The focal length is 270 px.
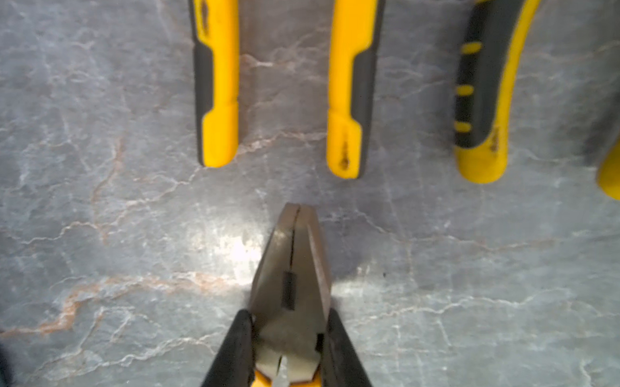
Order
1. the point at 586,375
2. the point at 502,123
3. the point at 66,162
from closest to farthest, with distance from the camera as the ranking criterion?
the point at 502,123, the point at 66,162, the point at 586,375

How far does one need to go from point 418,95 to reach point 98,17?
10.6 cm

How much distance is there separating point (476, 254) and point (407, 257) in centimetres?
2.3

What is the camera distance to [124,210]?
102 mm

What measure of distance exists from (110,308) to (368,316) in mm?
116

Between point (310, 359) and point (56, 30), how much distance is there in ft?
0.434

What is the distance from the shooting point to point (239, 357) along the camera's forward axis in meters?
0.073

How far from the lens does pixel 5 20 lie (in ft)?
0.257

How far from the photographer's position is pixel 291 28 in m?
0.079

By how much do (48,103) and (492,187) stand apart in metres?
0.158

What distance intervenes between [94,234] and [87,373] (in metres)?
0.081

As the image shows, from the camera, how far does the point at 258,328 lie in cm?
9.1

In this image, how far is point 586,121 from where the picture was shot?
88 millimetres

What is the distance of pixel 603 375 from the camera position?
0.398ft

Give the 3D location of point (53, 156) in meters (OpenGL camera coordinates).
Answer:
(-0.101, 0.013, -0.095)

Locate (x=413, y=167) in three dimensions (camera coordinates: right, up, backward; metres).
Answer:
(0.034, 0.008, -0.094)

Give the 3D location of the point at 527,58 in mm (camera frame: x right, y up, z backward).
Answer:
(62, 36, -82)

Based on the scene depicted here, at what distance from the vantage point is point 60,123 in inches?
3.56

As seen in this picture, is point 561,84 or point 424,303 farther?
point 424,303

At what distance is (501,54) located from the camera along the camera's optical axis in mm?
68

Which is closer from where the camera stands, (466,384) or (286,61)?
(286,61)

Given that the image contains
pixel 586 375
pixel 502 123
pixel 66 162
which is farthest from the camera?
pixel 586 375

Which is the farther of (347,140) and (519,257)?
(519,257)
